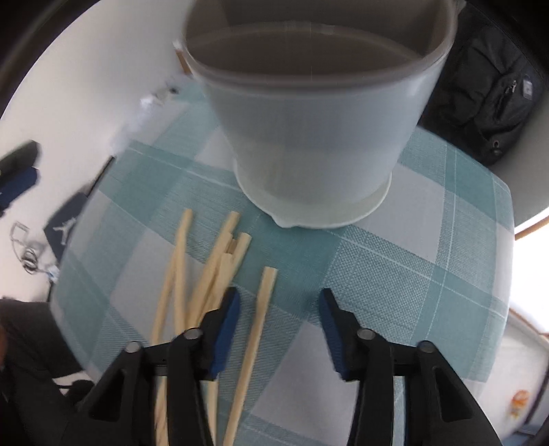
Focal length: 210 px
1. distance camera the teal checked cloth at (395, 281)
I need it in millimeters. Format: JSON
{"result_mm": 124}
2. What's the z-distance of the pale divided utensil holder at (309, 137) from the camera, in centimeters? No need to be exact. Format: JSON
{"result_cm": 6}
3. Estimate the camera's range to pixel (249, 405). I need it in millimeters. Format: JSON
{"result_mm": 104}
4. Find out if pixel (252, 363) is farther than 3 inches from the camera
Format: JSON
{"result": true}
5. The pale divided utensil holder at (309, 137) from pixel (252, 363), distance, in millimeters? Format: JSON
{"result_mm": 124}
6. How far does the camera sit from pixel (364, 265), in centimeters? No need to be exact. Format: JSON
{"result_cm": 13}
